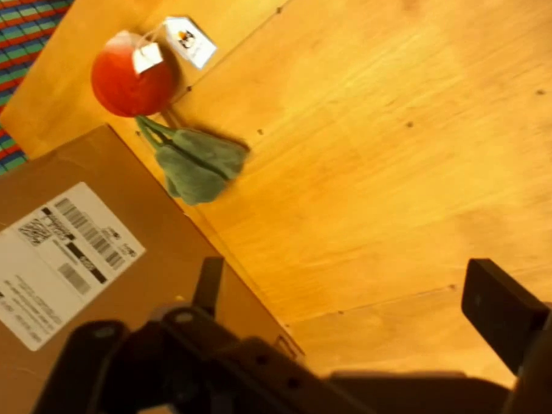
Q: The spot at pixel (478,338) — depth? Give it in millimeters. Roughly is fine. Spell it out.
A: four hundred sixty-five millimetres
Q: am i right that the spot at pixel (429,332) is further from camera than the spot at pixel (515,360)
True or false?
A: true
Q: What's the depth to the spot at pixel (270,42)? Give it in millimeters. Roughly is fine. Spell it out.
A: four hundred two millimetres
Q: Less than 610 millimetres from the camera: is that where the spot at pixel (108,313) is? True or false?
A: true
Q: When you look at this photo, can you tell me which of the two, the spot at pixel (286,293) or the spot at pixel (3,32), is positioned farther away from the camera that took it?
A: the spot at pixel (3,32)
